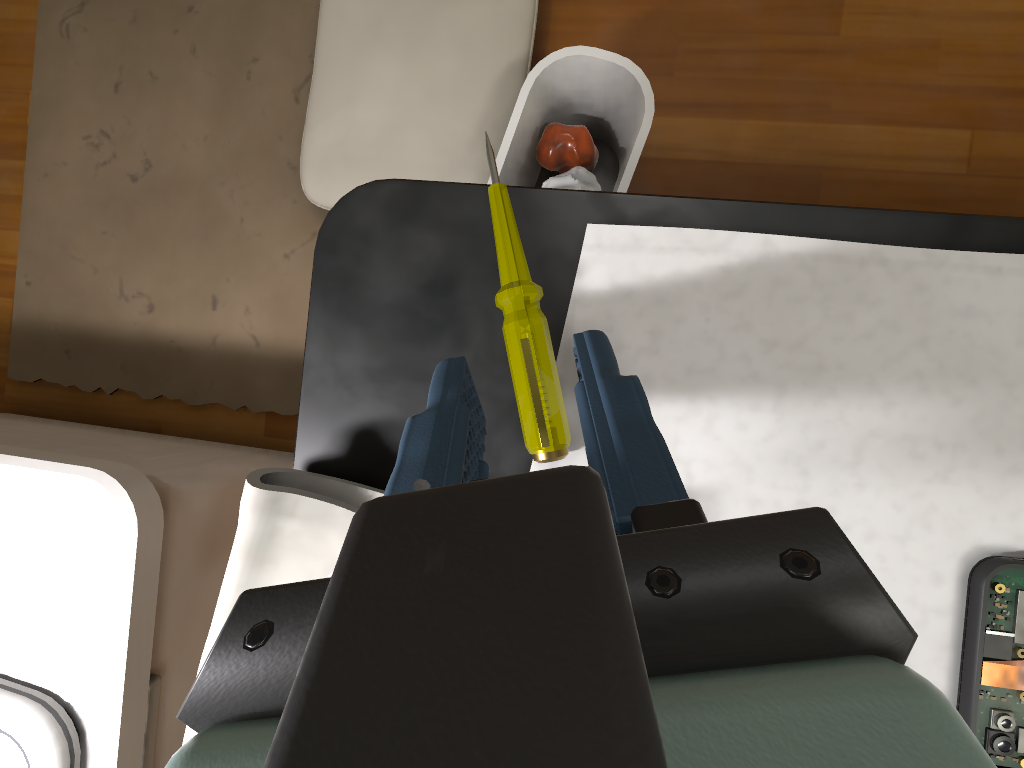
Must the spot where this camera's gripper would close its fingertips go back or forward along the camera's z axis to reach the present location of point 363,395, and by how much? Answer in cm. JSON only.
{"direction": "forward", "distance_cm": 3.5}

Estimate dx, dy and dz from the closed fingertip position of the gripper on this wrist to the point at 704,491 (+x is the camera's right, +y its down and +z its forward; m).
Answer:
(0.067, 0.042, 0.016)

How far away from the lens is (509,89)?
0.412 metres

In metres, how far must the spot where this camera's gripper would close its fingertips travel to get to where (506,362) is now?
0.029

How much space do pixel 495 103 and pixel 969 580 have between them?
0.437 meters

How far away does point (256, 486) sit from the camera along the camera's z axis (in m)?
0.162

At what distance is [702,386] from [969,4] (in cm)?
50.5

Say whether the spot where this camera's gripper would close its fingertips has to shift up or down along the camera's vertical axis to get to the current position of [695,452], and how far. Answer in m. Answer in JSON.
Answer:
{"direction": "down", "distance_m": 0.027}

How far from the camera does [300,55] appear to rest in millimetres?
466

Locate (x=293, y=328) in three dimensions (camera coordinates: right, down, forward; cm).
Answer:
(-22.1, -5.6, 47.0)

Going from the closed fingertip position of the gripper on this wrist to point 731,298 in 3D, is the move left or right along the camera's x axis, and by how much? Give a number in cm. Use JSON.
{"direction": "right", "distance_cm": 7.6}

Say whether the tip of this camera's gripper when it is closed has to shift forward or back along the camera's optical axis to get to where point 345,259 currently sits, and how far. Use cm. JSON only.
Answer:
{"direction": "forward", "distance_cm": 3.5}

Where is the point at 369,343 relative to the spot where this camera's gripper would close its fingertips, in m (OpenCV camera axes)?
(-0.064, -0.015, 0.034)

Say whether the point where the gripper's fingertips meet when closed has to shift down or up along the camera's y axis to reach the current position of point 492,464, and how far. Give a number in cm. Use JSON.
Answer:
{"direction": "down", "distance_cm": 3.4}

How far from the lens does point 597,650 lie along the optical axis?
3.8 cm

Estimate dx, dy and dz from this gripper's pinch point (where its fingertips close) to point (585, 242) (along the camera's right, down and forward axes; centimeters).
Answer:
(2.3, -5.3, 2.0)

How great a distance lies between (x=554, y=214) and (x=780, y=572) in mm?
153

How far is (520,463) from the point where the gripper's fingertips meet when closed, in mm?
43

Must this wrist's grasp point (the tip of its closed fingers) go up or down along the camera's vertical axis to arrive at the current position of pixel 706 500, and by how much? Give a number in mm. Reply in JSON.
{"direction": "down", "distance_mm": 45}

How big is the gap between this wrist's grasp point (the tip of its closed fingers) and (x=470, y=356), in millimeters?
37
